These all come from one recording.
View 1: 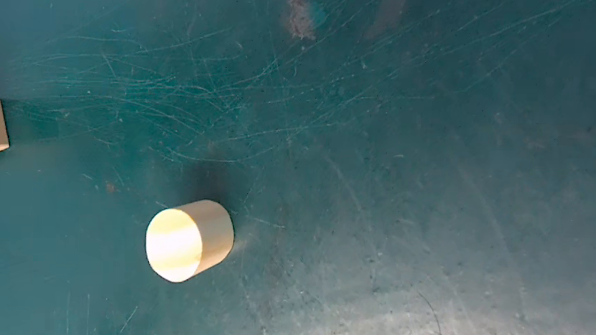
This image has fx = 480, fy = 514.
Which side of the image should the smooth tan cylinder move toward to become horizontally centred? right
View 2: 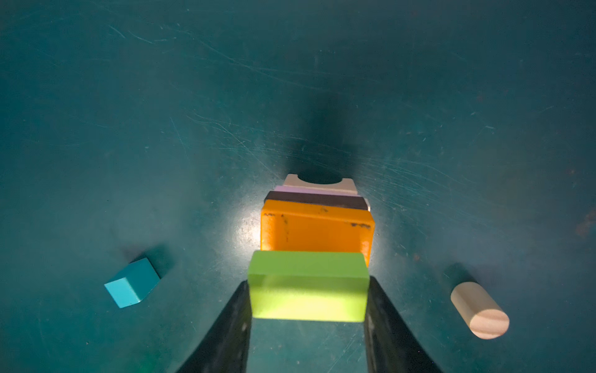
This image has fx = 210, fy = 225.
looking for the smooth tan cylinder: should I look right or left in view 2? right
